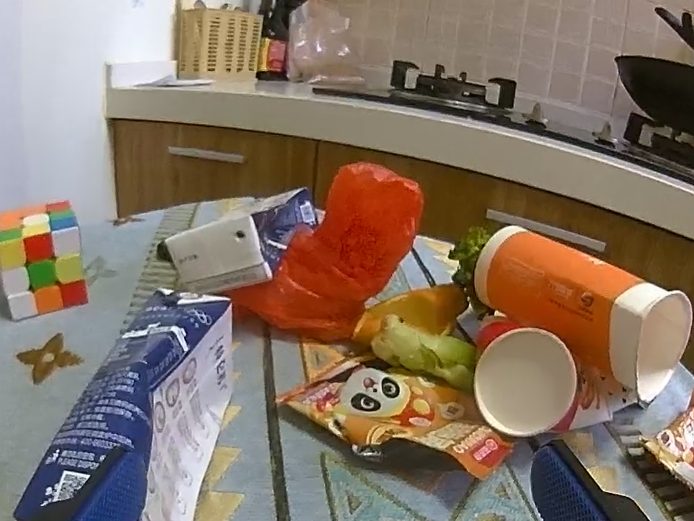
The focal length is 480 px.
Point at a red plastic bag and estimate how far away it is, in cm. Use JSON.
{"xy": [337, 265], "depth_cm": 27.2}
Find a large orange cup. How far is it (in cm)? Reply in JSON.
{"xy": [629, 329], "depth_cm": 17.4}
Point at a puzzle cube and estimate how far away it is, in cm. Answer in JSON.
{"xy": [37, 240], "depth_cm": 24.3}
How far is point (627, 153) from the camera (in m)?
0.502
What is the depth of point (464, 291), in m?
0.291
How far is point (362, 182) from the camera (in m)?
0.237
